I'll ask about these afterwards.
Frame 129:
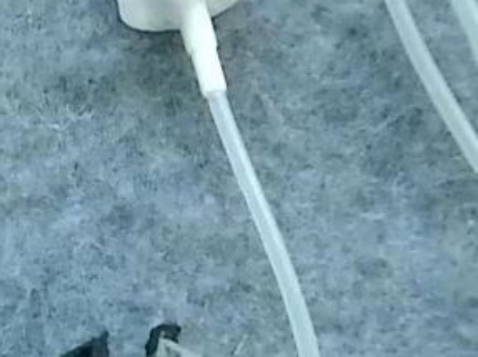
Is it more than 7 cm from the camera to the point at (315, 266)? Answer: yes
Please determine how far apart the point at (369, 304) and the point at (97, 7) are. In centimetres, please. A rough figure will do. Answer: 7 cm
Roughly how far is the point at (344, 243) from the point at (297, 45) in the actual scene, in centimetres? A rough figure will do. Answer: 4 cm
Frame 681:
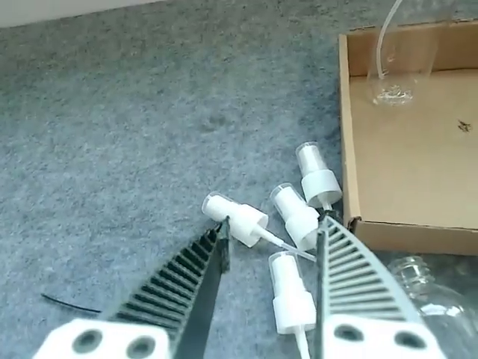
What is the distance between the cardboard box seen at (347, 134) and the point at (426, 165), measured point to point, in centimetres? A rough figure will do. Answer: 7 cm
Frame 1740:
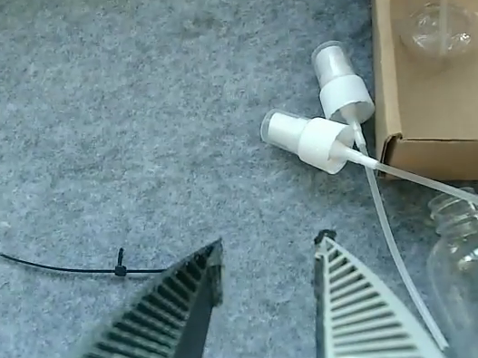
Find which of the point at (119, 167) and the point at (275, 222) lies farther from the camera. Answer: the point at (119, 167)
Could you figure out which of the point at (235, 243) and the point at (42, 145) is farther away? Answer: the point at (42, 145)
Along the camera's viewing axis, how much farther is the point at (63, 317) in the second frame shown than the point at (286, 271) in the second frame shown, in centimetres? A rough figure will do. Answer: 3 cm
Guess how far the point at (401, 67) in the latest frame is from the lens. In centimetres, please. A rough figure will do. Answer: 21 cm
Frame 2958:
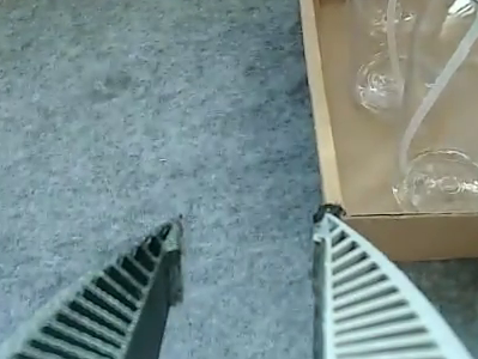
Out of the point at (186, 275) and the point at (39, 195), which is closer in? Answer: the point at (186, 275)
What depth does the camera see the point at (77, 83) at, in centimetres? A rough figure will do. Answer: 28 cm
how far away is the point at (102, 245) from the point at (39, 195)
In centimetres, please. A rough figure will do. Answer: 5 cm
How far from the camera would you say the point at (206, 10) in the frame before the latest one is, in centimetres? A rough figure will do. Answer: 26 cm
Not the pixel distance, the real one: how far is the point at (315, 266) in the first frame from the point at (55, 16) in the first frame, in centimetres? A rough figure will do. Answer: 7 cm
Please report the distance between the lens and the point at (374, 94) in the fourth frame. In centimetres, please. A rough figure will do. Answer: 24 cm
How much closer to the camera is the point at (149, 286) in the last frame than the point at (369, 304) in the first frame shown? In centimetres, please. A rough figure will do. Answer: 2 cm
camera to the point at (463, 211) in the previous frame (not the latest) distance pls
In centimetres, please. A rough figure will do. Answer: 18 cm
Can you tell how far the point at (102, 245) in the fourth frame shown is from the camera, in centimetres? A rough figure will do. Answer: 23 cm
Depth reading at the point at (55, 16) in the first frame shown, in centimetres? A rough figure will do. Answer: 14 cm
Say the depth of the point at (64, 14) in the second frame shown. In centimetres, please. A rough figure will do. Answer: 42 cm
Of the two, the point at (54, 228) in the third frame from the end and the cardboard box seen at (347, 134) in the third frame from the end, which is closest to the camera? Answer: the cardboard box seen at (347, 134) in the third frame from the end
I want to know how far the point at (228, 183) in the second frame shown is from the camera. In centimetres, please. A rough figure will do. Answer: 25 cm
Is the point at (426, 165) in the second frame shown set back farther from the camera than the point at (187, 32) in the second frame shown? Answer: no
